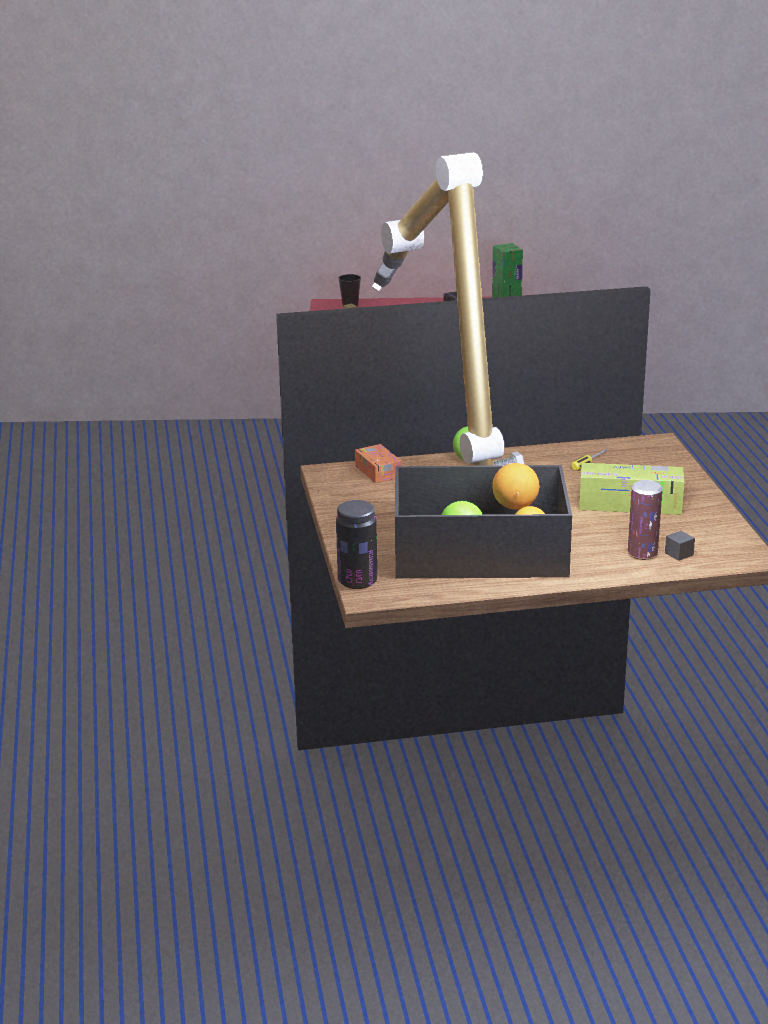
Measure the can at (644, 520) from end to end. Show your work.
Physical size ≈ 14.1 cm
Opposite edges: (642, 559), (647, 480)
Size in pixels = √((647 − 642)² + (559 − 480)²) = 79 px
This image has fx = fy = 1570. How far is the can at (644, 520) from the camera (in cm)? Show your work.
Distance = focal length × physical size / size in pixels = 1570 × 14.1 / 79 = 280.2 cm
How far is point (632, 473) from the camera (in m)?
2.918
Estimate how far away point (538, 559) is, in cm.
269.8
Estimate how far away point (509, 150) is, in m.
5.030
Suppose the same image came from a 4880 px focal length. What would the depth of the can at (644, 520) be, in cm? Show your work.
Distance = focal length × physical size / size in pixels = 4880 × 14.1 / 79 = 871.0 cm
